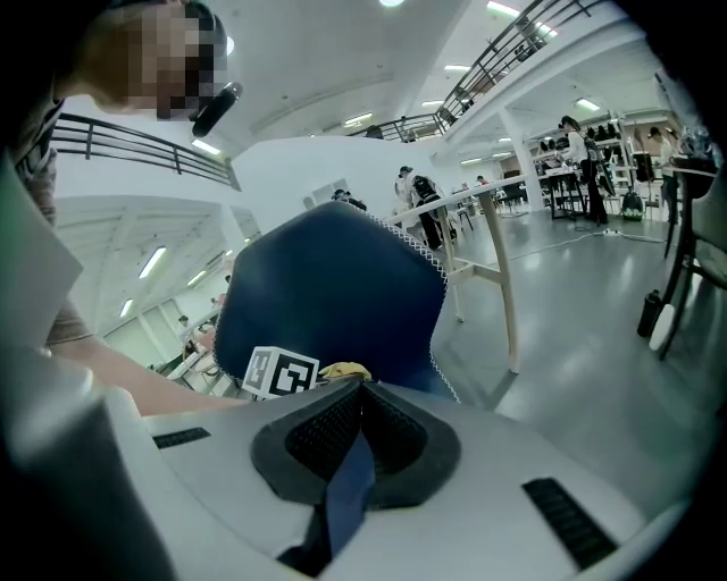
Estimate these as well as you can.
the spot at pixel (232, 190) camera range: 2.55 m
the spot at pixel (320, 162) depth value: 2.84 m
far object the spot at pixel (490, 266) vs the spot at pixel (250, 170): the spot at pixel (250, 170)
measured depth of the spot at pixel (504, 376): 0.59 m
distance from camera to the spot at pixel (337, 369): 0.29 m
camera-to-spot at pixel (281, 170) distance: 2.79 m
